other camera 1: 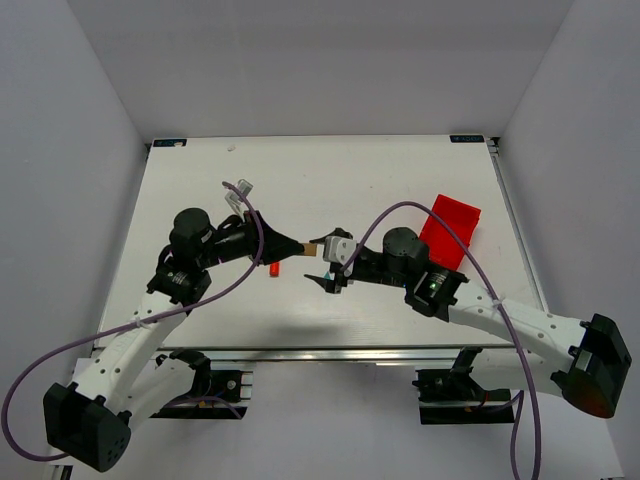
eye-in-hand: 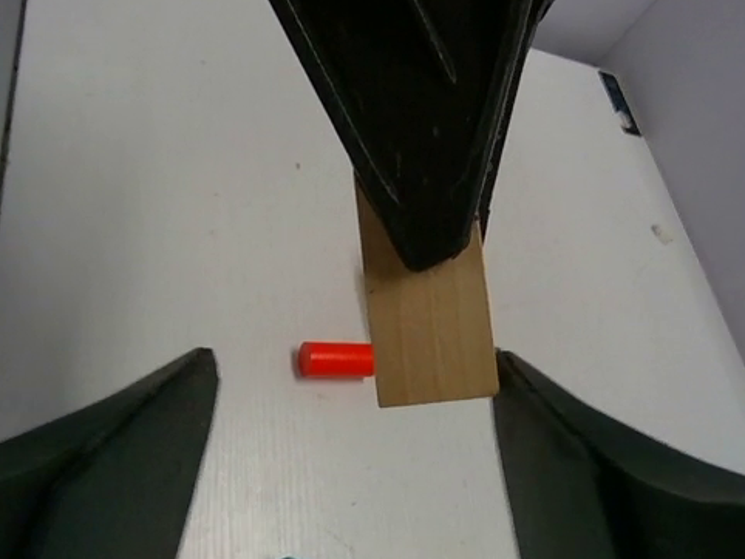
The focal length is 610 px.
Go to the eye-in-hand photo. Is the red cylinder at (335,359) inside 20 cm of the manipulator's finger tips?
no

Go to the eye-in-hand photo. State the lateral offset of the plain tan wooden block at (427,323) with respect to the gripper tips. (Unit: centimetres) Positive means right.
1.6

